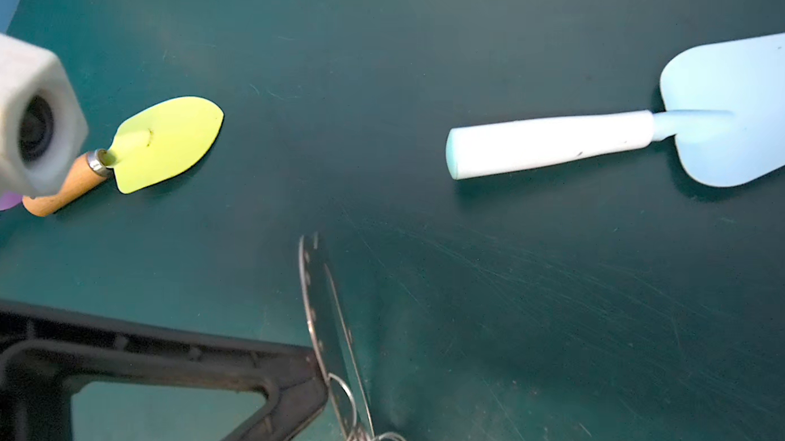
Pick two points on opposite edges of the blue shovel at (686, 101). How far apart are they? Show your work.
True size ≈ 6.6 cm
Opposite edges: (679, 54), (699, 181)
Size in the image = √((699 − 679)² + (181 − 54)²) = 129 px
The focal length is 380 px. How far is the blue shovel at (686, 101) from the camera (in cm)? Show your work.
Distance = focal length × true size ÷ size in the image = 380 × 6.6 ÷ 129 = 19.4 cm
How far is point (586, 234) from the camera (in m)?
0.204
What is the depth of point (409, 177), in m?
0.244
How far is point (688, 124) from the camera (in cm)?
19.3
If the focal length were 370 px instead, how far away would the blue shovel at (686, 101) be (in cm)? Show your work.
Distance = focal length × true size ÷ size in the image = 370 × 6.6 ÷ 129 = 18.9 cm
